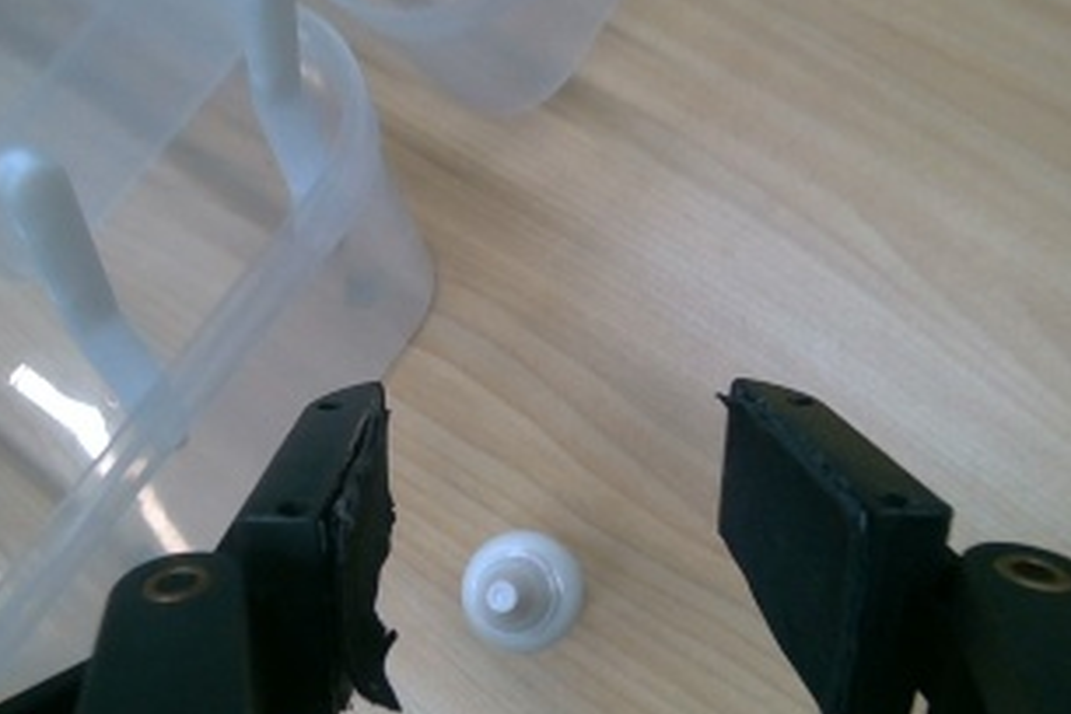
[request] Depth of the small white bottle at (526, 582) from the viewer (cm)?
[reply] 17.1 cm.
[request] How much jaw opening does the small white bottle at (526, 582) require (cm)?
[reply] 3.0 cm.
